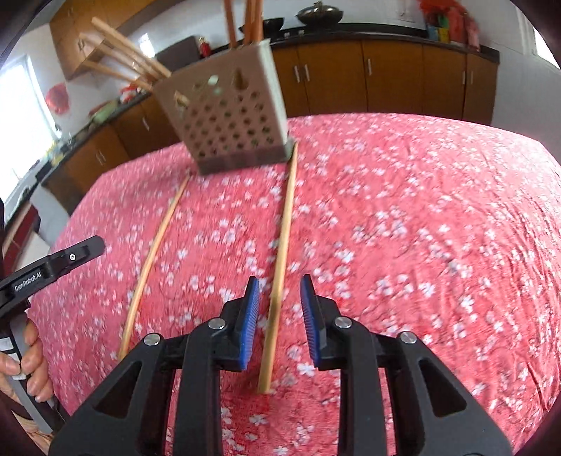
<question>how far is it the perforated grey utensil holder at pixel (228, 119) to the table at pixel (438, 210)</question>
<answer>228 millimeters</answer>
<question>Which one is farther, camera-wise: the table at pixel (438, 210) or the perforated grey utensil holder at pixel (228, 119)?</question>
<answer>the perforated grey utensil holder</answer>
<question>Which is closer to where the photo was taken from, the spot at (193, 225) or the spot at (124, 145)?</question>
<answer>the spot at (193, 225)</answer>
<question>I'd like to know the distance between the spot at (124, 145) and the spot at (446, 214).</question>
<answer>2017 millimeters</answer>
<question>Estimate the distance from the camera to the spot at (132, 183).</question>
<answer>334 millimeters</answer>
<question>Farther one, the spot at (272, 212) or the spot at (187, 171)?</question>
<answer>the spot at (187, 171)</answer>
